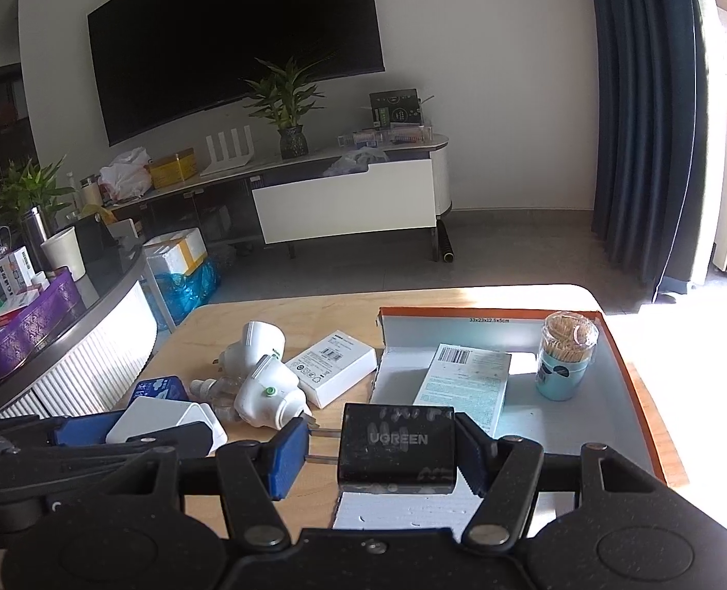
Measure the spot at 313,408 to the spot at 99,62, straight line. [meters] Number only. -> 2.017
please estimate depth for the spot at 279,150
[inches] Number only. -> 59.8
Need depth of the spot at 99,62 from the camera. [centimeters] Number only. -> 128.9
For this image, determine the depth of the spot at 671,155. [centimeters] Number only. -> 83.4
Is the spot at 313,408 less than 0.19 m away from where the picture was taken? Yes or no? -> no
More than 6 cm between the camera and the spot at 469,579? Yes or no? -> no
